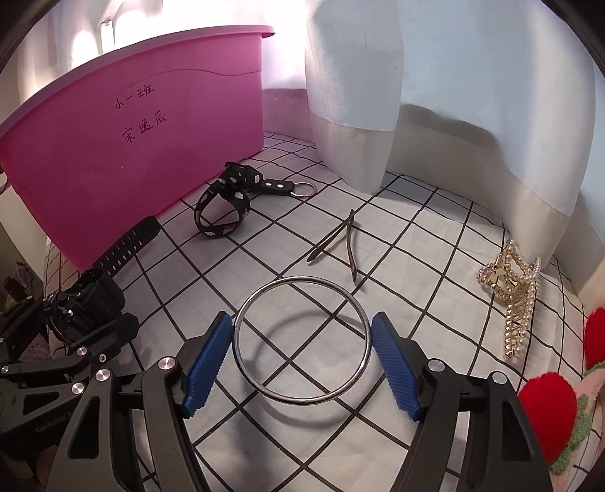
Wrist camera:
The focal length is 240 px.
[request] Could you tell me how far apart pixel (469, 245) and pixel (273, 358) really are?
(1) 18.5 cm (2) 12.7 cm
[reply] 1
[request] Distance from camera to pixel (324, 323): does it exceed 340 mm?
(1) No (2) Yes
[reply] 1
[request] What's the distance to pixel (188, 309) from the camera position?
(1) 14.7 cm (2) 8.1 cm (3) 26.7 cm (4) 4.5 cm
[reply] 1
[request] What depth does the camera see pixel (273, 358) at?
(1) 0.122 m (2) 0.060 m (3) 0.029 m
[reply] 1
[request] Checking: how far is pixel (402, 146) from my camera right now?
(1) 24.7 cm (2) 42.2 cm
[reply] 1
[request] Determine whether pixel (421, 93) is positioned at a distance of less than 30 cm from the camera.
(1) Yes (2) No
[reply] 1
